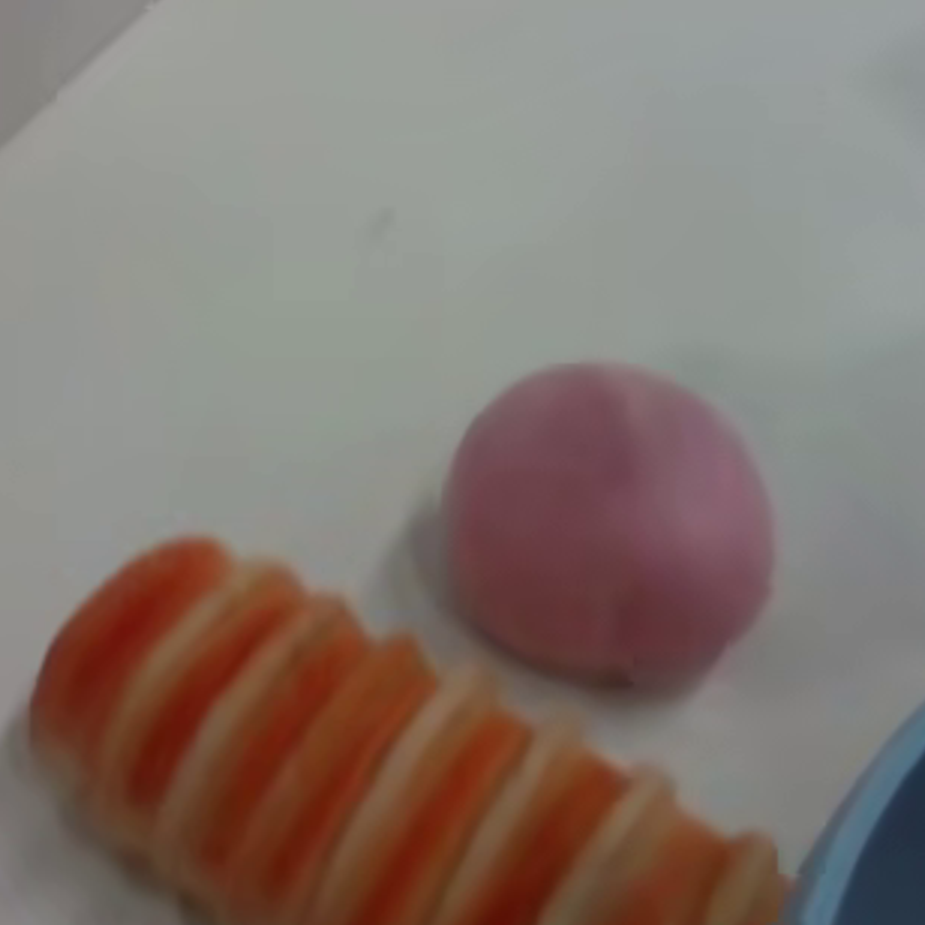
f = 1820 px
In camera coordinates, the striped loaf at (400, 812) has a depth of 300 millimetres.
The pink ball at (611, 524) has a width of 63 millimetres.
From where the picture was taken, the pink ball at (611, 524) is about 339 millimetres away.
